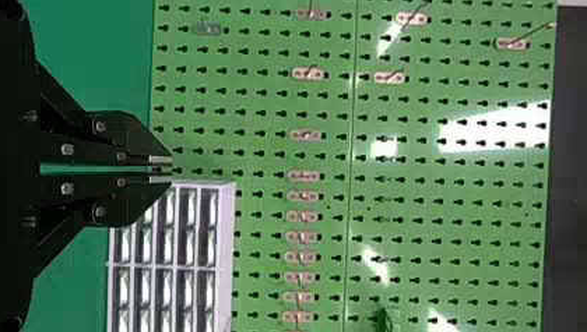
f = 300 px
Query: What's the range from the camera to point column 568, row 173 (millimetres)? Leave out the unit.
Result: 803
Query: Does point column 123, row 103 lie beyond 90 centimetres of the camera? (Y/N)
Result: N
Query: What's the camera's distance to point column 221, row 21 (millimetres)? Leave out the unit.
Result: 734
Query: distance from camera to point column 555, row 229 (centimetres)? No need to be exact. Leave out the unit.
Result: 81
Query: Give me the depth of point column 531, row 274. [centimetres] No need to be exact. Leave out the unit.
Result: 75
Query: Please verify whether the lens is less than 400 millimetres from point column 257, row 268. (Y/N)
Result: N
